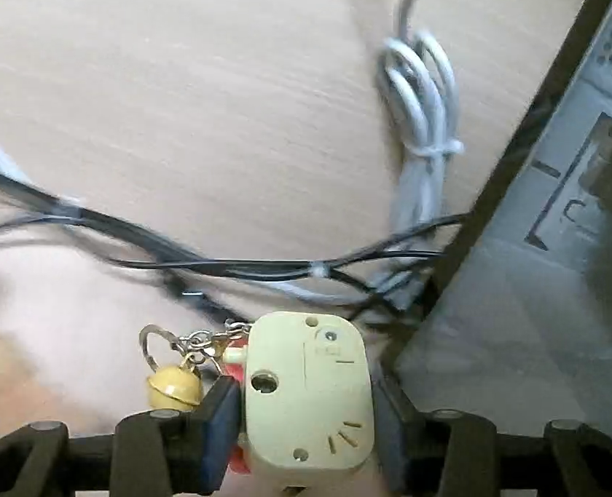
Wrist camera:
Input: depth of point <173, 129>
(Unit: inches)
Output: 12 in
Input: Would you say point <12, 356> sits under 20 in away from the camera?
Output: yes
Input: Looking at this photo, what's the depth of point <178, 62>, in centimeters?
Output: 28 cm
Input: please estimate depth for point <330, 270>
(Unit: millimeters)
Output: 302 mm
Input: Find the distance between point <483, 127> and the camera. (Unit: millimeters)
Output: 293 mm
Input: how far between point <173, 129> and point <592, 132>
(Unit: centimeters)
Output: 22 cm
